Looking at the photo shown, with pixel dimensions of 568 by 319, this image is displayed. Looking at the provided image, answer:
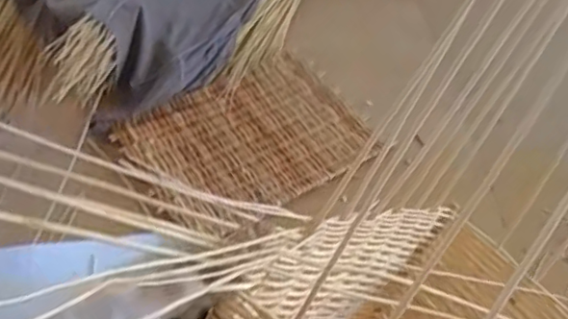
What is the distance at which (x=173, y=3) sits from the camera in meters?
1.35

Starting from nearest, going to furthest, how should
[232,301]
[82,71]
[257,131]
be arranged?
[232,301] → [82,71] → [257,131]

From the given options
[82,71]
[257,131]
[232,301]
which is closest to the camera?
[232,301]

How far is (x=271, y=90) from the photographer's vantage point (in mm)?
1353

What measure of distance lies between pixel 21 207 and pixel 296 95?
62.0cm

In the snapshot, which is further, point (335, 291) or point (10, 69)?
point (10, 69)

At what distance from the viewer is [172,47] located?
131.3cm

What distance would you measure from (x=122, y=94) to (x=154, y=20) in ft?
0.57

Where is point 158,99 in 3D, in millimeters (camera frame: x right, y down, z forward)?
(-268, -128, 1270)

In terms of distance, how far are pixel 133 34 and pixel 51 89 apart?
0.23 m

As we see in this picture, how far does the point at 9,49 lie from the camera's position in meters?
1.39

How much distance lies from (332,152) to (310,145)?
50 millimetres

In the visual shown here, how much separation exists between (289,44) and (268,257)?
101.0 centimetres

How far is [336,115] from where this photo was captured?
131.4cm

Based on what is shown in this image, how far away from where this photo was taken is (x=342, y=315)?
0.77 m

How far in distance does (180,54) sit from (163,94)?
100mm

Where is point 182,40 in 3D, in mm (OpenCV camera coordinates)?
(-226, -265, 1325)

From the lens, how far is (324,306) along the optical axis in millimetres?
725

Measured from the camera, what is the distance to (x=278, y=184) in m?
1.18

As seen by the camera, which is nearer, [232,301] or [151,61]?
[232,301]

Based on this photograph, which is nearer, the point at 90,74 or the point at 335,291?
the point at 335,291

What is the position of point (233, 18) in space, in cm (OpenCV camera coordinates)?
(-11.8, -33.1, 139.6)

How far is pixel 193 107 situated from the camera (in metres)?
1.29
